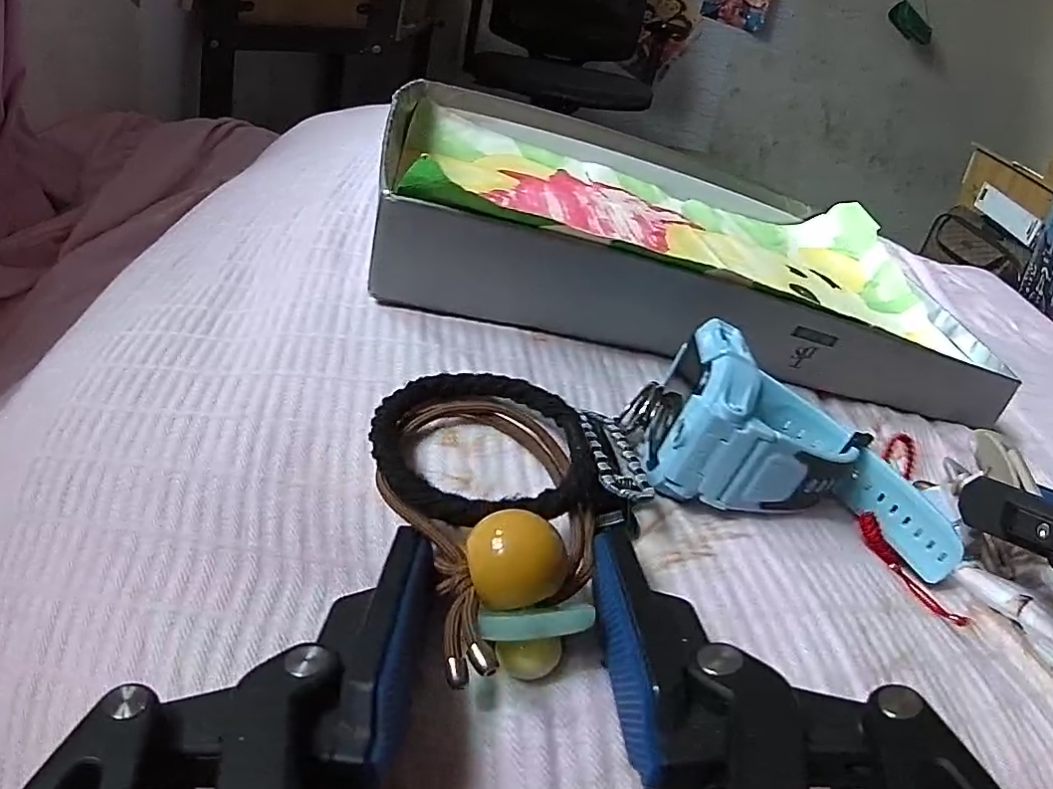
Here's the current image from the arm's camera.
how wide would u say the yellow bead @ <513, 550> is
A. 3.4 centimetres
B. 7.3 centimetres
C. 15.5 centimetres
D. 1.6 centimetres
D
Determine whether the blue watch @ <734, 439> or the yellow bead @ <513, 550> is closer to the camera.
A. the blue watch
B. the yellow bead
B
